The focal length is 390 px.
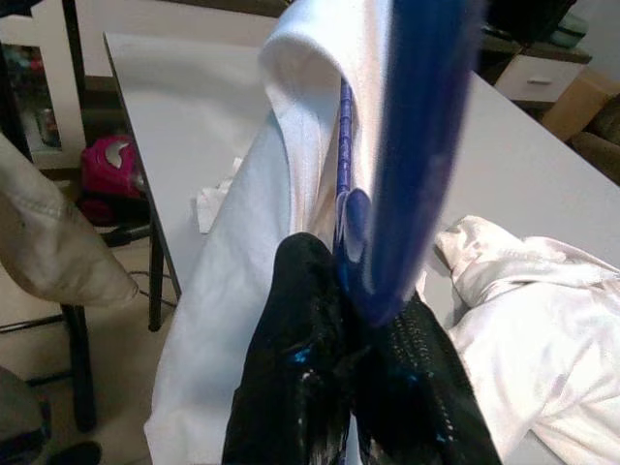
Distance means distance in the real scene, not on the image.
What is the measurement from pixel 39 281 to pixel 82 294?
0.065m

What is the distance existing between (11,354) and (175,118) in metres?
0.754

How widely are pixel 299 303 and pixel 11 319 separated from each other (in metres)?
1.084

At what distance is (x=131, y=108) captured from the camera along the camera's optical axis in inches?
16.72

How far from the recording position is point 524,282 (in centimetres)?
32.4

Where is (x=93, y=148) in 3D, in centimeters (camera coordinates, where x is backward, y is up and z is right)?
(-107.3, 22.1, -60.5)

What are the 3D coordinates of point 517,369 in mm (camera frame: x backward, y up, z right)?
(-268, -100, 146)

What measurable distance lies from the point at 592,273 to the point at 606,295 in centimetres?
2.3

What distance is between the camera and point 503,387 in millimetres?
261

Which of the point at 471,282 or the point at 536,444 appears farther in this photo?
the point at 471,282

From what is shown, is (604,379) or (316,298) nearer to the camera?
(316,298)

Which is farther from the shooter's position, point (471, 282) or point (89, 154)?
point (89, 154)

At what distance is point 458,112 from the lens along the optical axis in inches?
2.40

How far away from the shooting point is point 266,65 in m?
0.155

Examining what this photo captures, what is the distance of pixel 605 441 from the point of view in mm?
278

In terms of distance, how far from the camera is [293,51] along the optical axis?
14.8cm

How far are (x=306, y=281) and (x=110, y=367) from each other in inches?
37.92

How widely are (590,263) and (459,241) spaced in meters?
0.161

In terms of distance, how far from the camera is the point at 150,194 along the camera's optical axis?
13.90 inches

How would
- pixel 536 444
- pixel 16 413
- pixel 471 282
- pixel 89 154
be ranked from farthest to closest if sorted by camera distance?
pixel 89 154 → pixel 16 413 → pixel 471 282 → pixel 536 444

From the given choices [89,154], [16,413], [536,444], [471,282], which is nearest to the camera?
[536,444]

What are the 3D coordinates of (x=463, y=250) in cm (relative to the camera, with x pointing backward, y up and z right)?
(-37.6, -2.2, 15.1)

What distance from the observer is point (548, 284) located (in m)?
0.323
